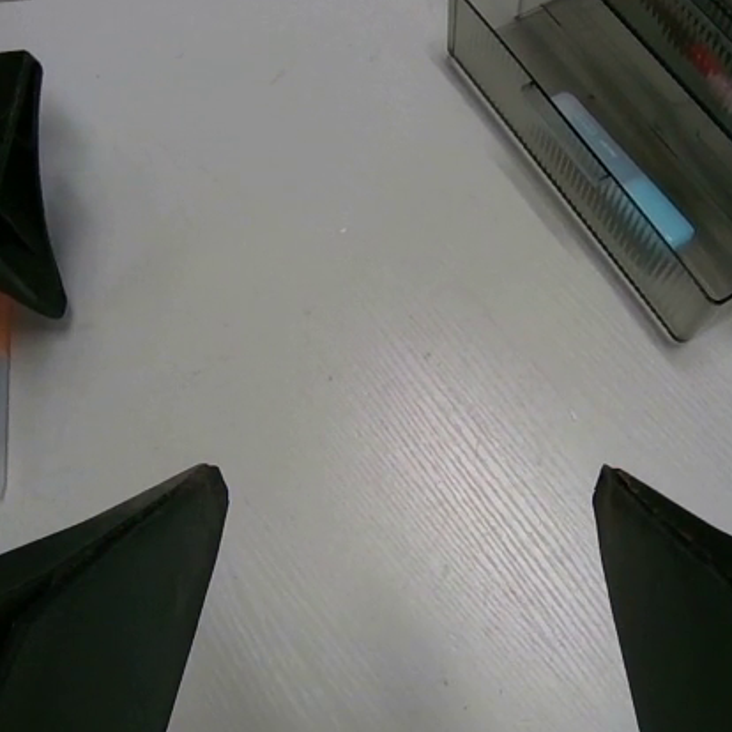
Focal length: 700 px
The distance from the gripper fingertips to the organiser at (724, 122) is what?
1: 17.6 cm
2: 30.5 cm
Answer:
2
